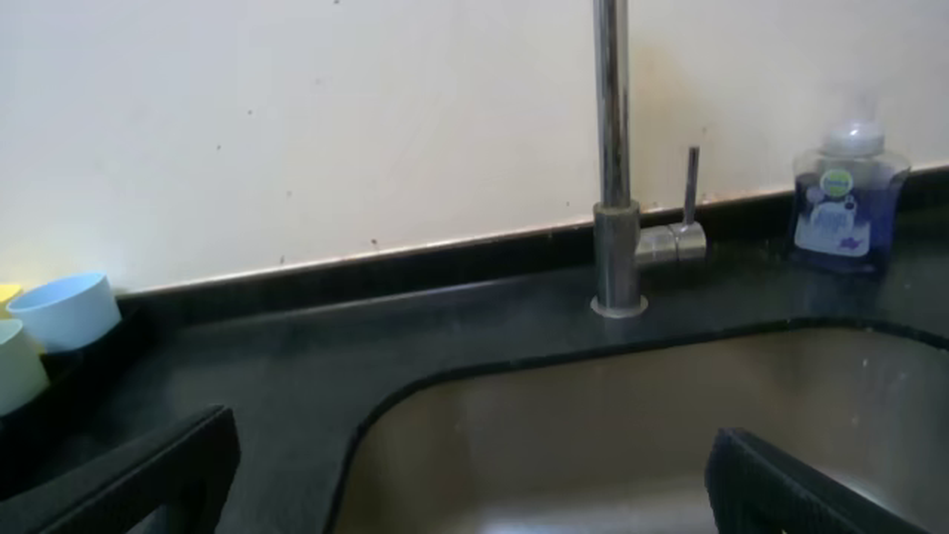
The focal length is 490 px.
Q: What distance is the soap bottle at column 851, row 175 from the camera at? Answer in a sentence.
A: From the lens, the soap bottle at column 851, row 175 is about 15.5 inches away.
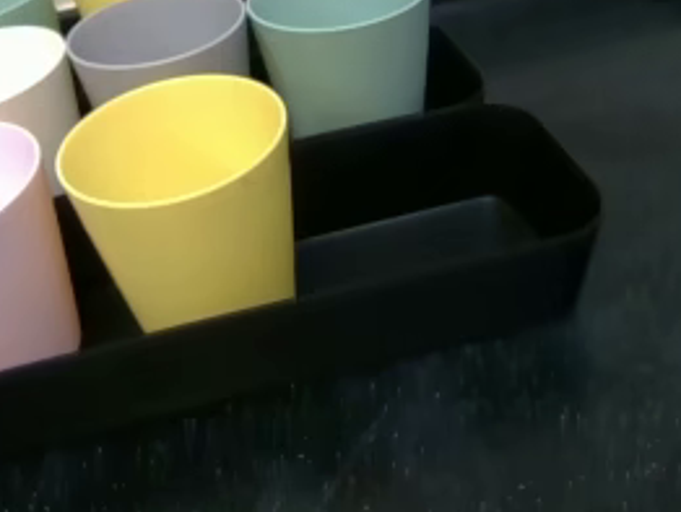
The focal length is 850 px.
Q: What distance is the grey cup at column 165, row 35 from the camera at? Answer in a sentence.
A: From the lens, the grey cup at column 165, row 35 is about 15.0 inches away.
